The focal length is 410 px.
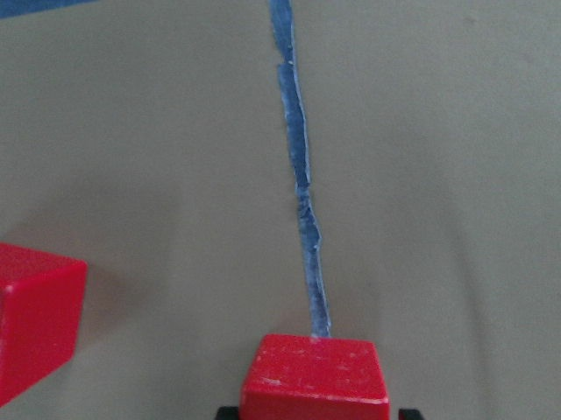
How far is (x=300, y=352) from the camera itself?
0.167 metres

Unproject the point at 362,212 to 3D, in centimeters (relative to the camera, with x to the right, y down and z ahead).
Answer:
(3.6, 0.2, 18.0)

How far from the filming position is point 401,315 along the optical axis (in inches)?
7.14

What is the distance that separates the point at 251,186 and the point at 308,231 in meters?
0.033

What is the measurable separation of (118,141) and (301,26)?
98 mm

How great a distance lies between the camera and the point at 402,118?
0.177m

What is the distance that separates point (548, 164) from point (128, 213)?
18.8 centimetres

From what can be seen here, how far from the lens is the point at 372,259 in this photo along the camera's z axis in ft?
0.594

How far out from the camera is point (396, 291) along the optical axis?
0.181 metres

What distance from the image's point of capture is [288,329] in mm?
185

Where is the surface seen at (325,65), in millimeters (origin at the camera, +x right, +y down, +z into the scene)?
(19, -63, 179)

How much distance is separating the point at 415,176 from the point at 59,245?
168mm

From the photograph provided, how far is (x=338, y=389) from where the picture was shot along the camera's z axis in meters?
0.138

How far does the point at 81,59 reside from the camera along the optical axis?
18.7 cm

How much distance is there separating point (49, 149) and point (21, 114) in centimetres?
2.2

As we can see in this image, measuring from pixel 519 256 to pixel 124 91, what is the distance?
0.191 metres

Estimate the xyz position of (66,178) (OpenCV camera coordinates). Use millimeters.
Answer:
(-101, -14, 191)

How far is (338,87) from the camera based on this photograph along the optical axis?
0.587 feet
